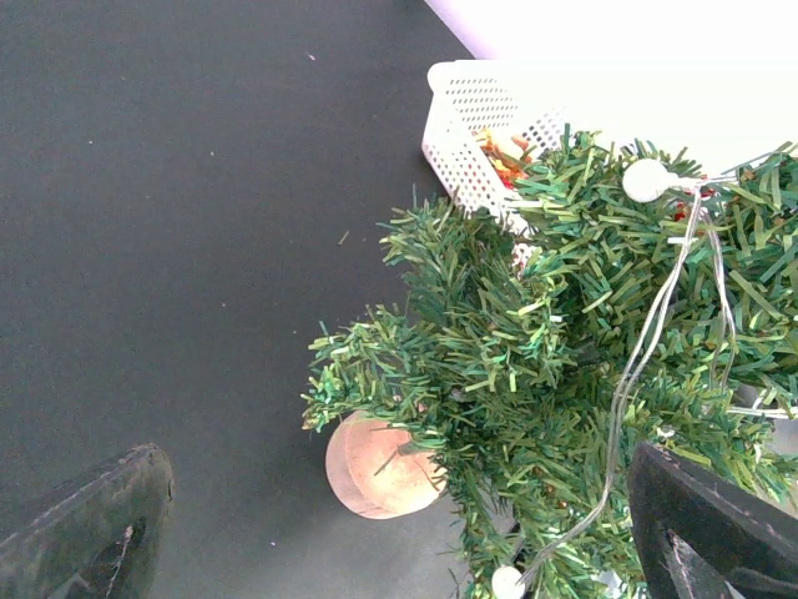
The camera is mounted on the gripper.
1. How should I move — left/right, up/down — so the gripper aims at the white ball near (646,177)? Round it. Don't use digits.
nine centimetres right / four centimetres up
2. Does the TCP fall short of the white ball near (646,177) after 5 centimetres along its heading?
yes
